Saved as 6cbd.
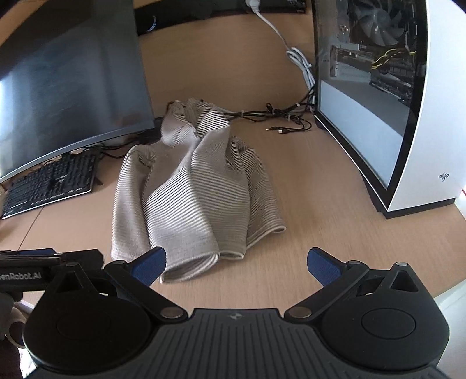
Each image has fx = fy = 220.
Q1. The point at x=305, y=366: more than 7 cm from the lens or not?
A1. No

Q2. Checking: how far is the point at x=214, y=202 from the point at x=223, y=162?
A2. About 8 cm

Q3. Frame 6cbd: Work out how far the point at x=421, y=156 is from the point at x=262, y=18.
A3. About 41 cm

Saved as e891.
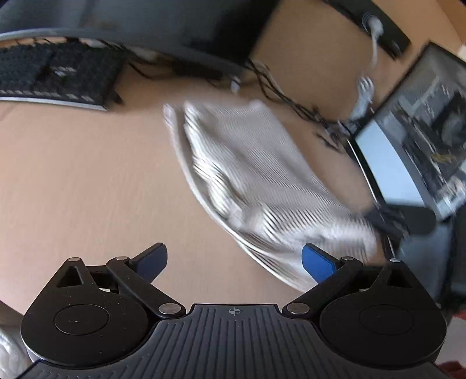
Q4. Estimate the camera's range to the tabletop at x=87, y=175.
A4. About 21 cm

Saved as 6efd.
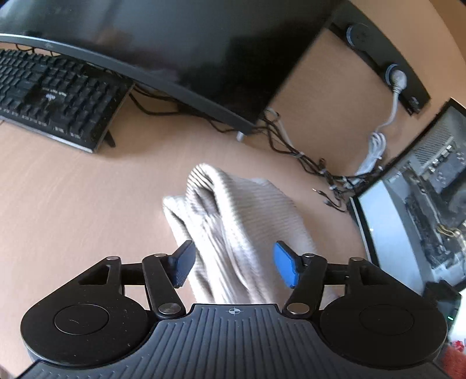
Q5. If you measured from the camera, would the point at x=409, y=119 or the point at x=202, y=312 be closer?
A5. The point at x=202, y=312

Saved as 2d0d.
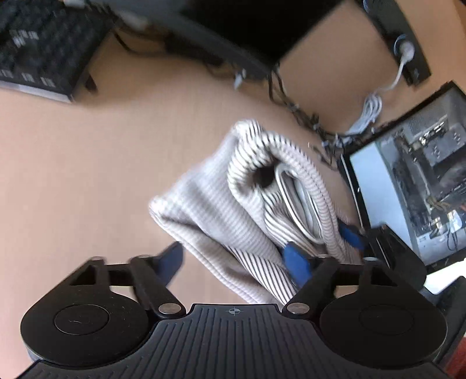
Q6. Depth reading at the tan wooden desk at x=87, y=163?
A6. About 16 cm

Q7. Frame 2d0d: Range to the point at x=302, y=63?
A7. About 38 cm

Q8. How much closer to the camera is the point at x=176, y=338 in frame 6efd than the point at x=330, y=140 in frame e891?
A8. 46 cm

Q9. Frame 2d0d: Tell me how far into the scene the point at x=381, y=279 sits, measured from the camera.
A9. About 7 cm

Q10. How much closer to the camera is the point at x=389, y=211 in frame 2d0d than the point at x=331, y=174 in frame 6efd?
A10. 17 cm

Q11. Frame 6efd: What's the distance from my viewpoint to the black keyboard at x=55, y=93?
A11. About 21 cm

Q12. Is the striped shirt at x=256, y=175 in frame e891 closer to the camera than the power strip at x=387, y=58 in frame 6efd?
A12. Yes

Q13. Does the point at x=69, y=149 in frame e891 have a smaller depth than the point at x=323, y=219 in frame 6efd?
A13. Yes

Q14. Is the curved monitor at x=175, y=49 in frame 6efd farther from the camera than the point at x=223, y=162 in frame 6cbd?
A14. No

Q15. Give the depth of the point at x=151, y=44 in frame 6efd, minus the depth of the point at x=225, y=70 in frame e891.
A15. -8 cm

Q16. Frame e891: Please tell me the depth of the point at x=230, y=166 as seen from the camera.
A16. About 24 cm

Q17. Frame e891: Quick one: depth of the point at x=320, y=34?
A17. About 37 cm

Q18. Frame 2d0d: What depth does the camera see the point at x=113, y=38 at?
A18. About 24 cm

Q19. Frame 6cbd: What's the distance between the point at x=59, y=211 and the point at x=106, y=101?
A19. About 27 cm

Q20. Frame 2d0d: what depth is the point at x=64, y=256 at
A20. About 12 cm

